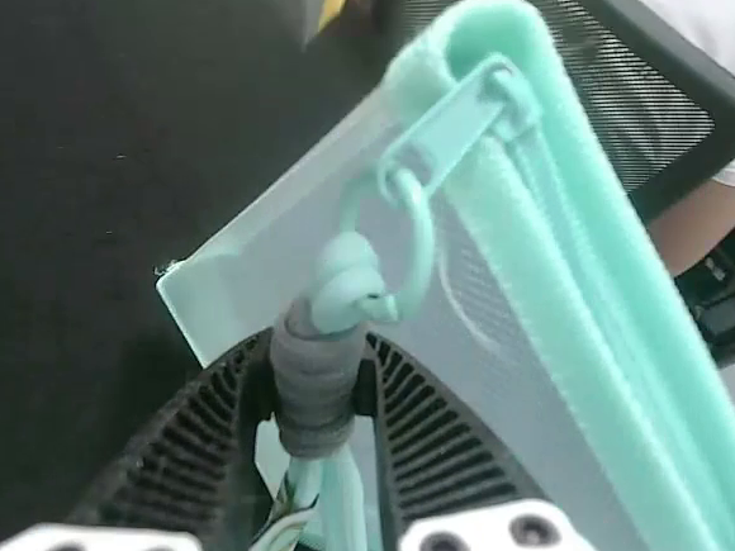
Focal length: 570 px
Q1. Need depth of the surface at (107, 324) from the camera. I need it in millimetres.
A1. 246 millimeters

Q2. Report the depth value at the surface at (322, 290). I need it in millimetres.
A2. 111 millimeters

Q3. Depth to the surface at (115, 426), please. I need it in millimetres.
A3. 227 millimeters

